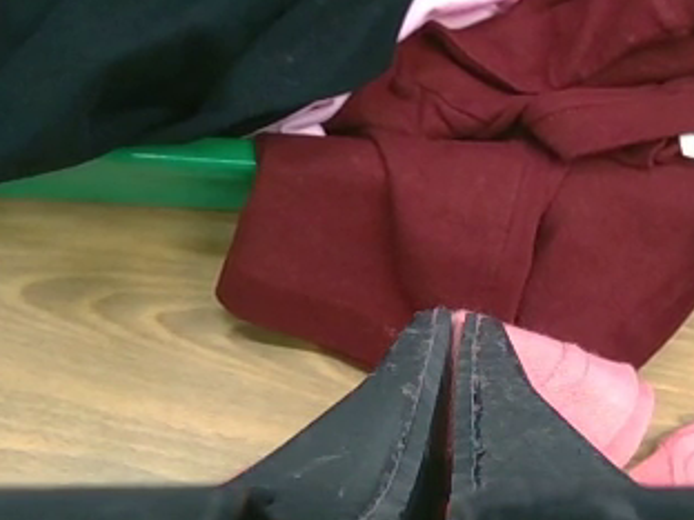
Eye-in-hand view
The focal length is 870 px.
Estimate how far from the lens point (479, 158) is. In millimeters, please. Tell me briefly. Depth: 312mm.
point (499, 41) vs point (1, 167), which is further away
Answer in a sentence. It would be point (499, 41).
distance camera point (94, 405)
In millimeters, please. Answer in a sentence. It's roughly 333mm from the lens.
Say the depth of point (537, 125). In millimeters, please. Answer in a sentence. It's roughly 309mm from the lens.
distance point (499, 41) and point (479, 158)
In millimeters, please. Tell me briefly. ~65mm
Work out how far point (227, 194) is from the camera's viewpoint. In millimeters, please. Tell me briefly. Somewhere near 351mm.
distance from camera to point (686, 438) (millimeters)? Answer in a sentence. It's about 341mm away.
